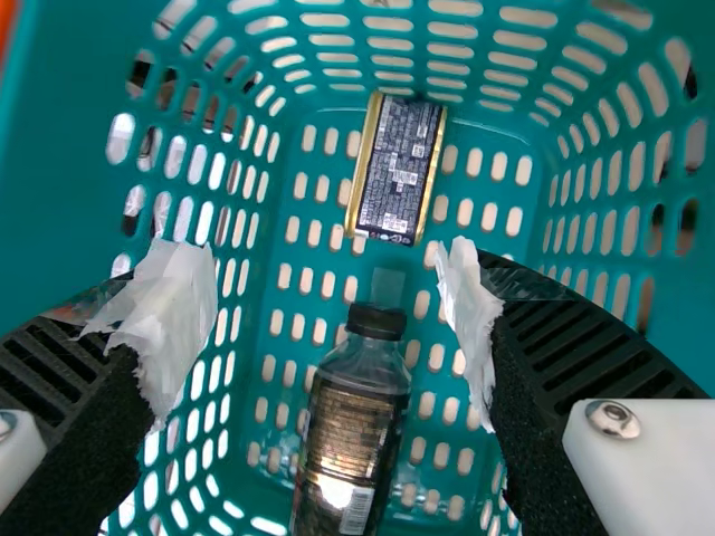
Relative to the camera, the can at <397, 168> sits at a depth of 27.9 cm.
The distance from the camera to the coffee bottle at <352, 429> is 26.1 cm.
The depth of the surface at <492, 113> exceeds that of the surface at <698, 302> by 15.0 cm.
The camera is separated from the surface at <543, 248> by 29.2 cm.
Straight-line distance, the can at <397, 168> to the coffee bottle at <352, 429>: 16.4 cm.
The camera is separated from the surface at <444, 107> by 28.1 cm.
